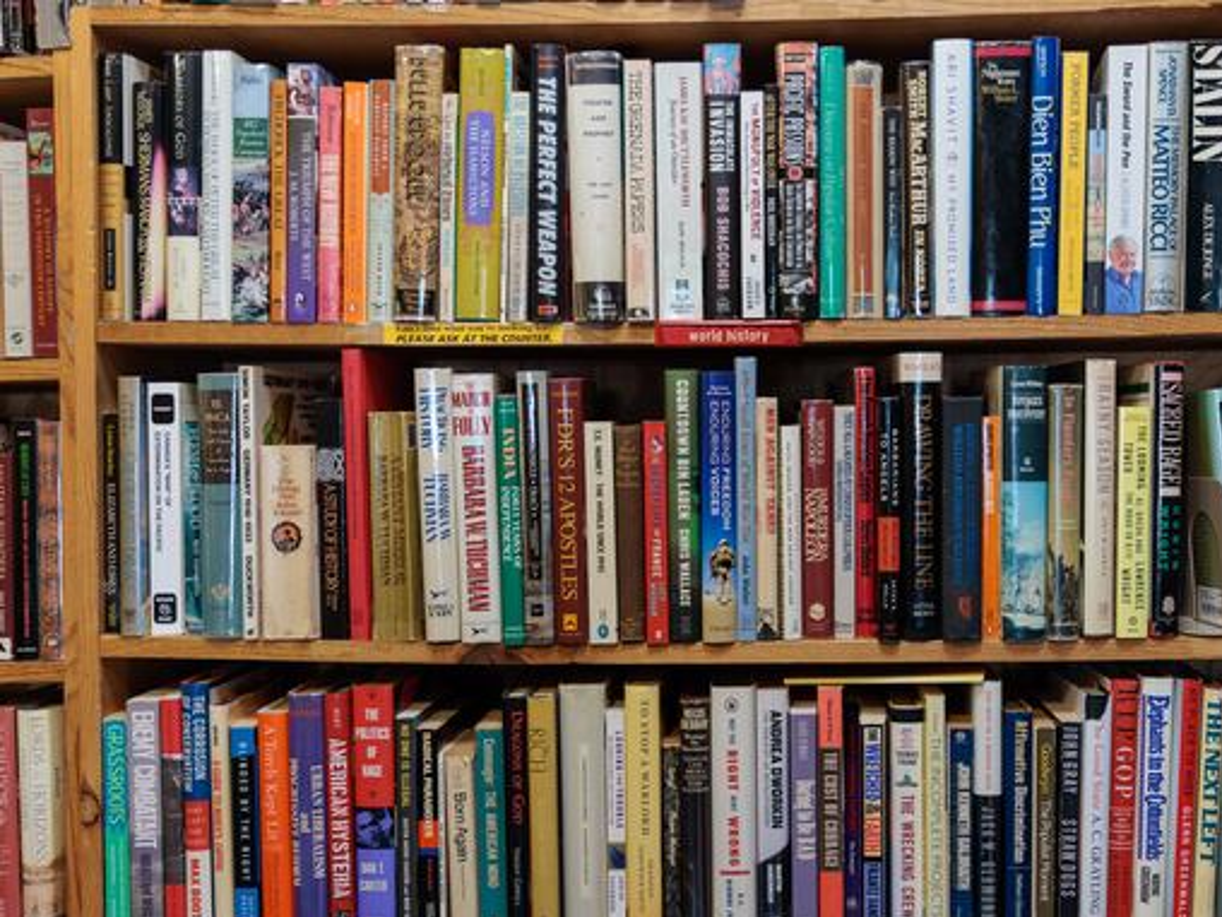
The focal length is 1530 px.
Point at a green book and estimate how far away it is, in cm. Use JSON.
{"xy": [833, 181], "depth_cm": 132.7}
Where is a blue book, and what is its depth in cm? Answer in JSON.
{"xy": [746, 499], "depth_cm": 133.3}
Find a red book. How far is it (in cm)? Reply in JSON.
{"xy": [357, 403], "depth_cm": 134.2}
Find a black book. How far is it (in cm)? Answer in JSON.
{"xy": [549, 184], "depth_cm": 132.8}
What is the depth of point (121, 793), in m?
1.361
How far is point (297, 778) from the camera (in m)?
1.355
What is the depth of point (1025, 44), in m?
1.310
